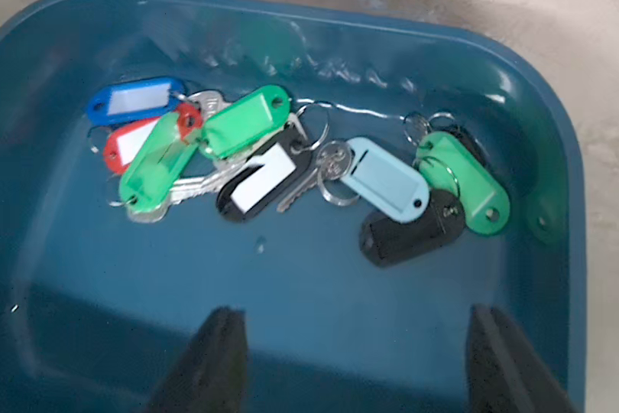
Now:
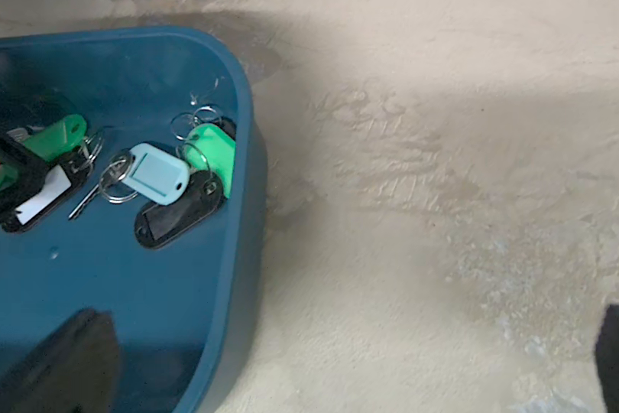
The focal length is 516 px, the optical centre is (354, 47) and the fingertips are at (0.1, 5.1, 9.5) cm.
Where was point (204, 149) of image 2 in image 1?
[452, 166]
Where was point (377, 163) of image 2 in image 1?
out of view
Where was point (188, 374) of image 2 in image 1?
out of view
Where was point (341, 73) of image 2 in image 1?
[596, 100]
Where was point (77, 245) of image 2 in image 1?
[291, 243]
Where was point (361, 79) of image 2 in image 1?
out of view
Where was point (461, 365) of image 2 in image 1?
out of view
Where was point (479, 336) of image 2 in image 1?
out of view
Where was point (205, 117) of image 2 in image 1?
[440, 123]
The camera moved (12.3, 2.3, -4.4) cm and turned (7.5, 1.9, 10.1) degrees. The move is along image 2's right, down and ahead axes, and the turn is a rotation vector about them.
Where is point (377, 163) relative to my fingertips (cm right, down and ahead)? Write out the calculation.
Match in image 1: out of view, so can't triangulate
Depth by eye: about 26.6 cm
Right of the camera: about 1.2 cm
Down from the camera: about 5.6 cm
Offset = (right, down, depth) - fingertips = (1.2, 5.6, 26.6) - (0.1, 5.1, 9.5) = (1.1, 0.5, 17.1) cm
Would the fingertips close on that exact spot? no
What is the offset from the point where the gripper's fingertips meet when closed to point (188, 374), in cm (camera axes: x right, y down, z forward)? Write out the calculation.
Match in image 1: out of view, so can't triangulate
Depth by eye: about 23.0 cm
Right of the camera: about -7.4 cm
Down from the camera: about 13.6 cm
Offset = (right, down, depth) - fingertips = (-7.4, 13.6, 23.0) - (0.1, 5.1, 9.5) = (-7.5, 8.5, 13.5) cm
Would the fingertips close on that exact spot? no
